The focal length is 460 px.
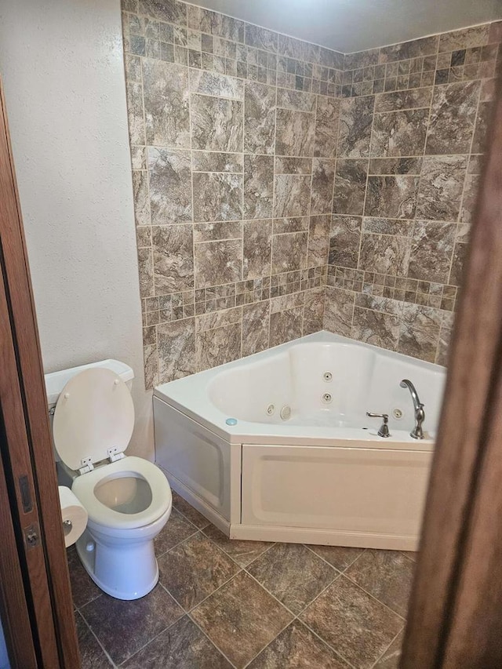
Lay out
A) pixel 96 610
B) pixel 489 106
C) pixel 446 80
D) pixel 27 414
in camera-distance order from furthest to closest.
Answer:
pixel 446 80, pixel 96 610, pixel 27 414, pixel 489 106

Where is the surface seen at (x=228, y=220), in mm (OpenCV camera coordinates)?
(-128, -652, 2627)

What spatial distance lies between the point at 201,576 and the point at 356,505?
785mm

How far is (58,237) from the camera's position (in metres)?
2.00

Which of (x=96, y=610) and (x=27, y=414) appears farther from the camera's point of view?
(x=96, y=610)

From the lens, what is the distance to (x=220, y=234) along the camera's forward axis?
261 cm

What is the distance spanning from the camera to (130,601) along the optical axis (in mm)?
1920

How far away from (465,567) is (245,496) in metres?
1.90

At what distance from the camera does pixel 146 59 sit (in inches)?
82.0

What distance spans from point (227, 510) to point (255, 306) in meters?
1.26

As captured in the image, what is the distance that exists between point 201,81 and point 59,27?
0.70 metres

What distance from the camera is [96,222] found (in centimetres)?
211

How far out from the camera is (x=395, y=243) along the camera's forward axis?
9.52 ft

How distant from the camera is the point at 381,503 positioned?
2170 mm

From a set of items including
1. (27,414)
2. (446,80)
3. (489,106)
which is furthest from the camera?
(446,80)

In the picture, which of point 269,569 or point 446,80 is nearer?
point 269,569

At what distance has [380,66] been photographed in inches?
108

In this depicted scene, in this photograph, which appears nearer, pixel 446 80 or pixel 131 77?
pixel 131 77

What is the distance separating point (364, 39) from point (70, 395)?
2499 millimetres

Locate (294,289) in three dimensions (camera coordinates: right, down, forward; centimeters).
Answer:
(30, -31, 316)

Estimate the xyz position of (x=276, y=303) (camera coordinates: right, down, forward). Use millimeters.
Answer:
(171, -210, 3064)

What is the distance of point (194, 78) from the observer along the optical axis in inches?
89.4

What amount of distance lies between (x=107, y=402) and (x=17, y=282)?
50.5 inches
